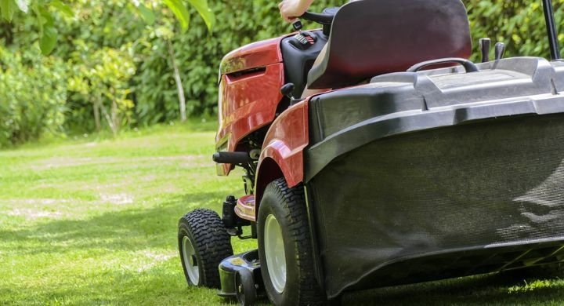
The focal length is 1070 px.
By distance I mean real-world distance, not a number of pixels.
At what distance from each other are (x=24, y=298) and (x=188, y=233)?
105 centimetres

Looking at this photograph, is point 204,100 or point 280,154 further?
point 204,100

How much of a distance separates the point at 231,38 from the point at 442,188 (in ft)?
45.0

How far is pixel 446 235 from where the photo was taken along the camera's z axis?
135 inches

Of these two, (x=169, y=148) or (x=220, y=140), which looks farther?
(x=169, y=148)

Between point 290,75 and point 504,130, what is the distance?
1.49 metres

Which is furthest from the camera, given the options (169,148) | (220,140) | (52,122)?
(52,122)

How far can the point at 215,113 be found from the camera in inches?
748

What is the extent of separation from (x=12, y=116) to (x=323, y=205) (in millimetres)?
15374

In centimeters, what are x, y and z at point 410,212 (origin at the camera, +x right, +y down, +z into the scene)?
(41, 19, 345)

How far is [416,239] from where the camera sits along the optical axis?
135 inches

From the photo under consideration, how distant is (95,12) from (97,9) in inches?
6.3

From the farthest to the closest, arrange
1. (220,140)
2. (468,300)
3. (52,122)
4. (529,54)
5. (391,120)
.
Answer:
(52,122) → (529,54) → (220,140) → (468,300) → (391,120)

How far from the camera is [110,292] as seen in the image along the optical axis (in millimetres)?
5520

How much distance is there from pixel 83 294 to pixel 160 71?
14.6 m

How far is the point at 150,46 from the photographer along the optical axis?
19.7 meters

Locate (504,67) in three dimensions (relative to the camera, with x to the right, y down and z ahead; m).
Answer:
(0.77, -0.30, 3.72)

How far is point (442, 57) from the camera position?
394 cm

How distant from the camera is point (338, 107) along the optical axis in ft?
11.5

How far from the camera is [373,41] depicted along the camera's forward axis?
3783 millimetres

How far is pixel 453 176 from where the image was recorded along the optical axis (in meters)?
3.43

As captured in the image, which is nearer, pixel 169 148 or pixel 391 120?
pixel 391 120

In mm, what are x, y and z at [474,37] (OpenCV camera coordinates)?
(1626, -977, 9047)
